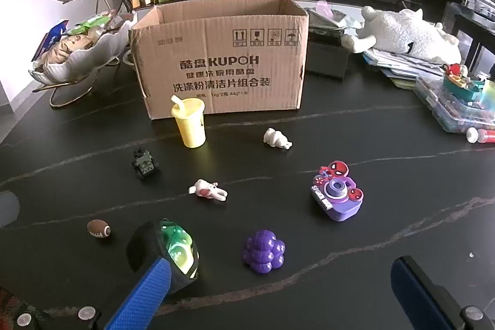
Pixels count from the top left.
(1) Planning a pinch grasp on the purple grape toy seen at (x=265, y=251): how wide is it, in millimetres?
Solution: roughly 39 millimetres
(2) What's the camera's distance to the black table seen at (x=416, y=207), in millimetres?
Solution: roughly 281 millimetres
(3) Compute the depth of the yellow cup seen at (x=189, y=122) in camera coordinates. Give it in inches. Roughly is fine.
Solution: roughly 12 inches
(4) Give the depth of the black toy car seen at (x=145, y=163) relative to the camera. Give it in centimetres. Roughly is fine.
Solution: roughly 28 centimetres
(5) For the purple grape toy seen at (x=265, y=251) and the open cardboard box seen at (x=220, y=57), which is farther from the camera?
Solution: the open cardboard box
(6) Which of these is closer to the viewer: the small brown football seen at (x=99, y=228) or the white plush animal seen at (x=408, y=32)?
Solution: the small brown football
